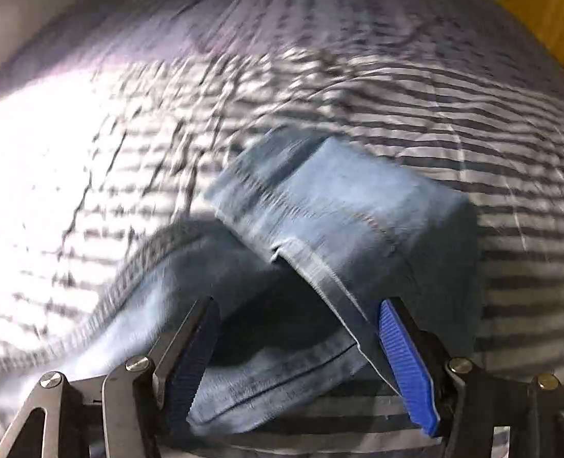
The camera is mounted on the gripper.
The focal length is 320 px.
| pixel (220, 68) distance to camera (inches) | 12.9 |
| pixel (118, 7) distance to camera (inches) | 21.5 |
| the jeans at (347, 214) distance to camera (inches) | 5.7 |
